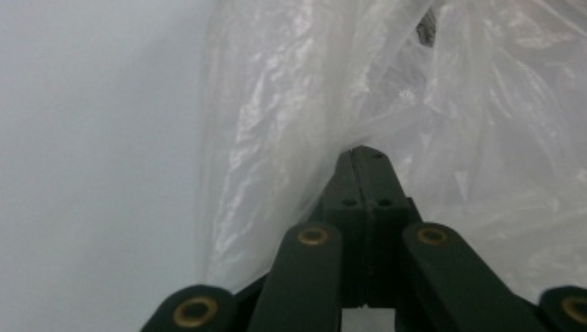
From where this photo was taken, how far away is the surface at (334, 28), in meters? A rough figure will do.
approximately 0.13 meters
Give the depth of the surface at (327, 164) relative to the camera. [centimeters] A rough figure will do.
approximately 10 centimeters
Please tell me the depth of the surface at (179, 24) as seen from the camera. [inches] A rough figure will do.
approximately 6 inches
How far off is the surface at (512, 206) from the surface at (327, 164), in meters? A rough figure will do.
approximately 0.06 meters
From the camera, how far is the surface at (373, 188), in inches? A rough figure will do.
approximately 3 inches
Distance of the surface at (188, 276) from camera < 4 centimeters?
no
